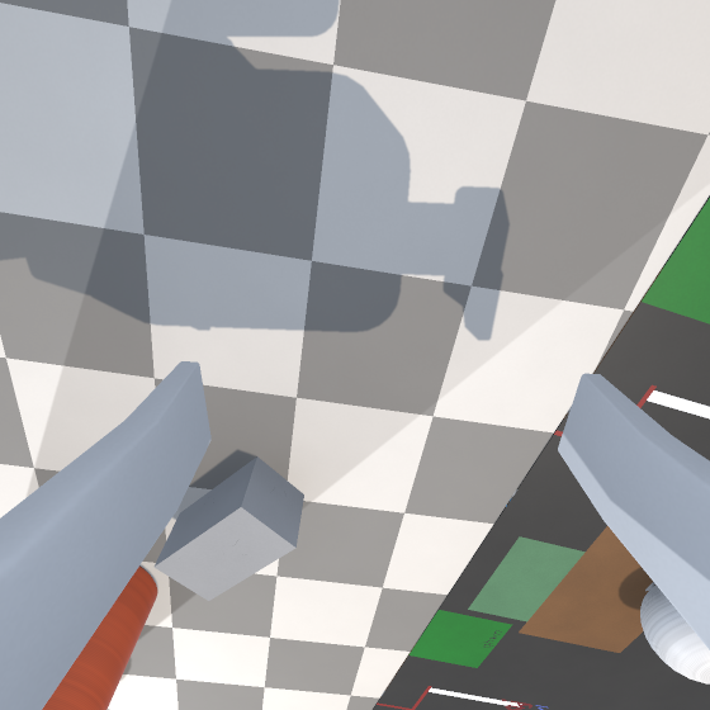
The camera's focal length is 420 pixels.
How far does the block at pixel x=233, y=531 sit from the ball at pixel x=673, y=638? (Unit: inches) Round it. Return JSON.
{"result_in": 8}

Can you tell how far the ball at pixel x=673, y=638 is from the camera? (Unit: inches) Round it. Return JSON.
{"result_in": 7}

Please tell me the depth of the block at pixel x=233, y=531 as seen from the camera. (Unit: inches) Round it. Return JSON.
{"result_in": 6}

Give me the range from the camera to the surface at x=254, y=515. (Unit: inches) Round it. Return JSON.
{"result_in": 6}

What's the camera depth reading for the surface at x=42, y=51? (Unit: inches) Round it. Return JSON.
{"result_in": 4}

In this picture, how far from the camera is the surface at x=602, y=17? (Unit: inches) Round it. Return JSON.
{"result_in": 4}

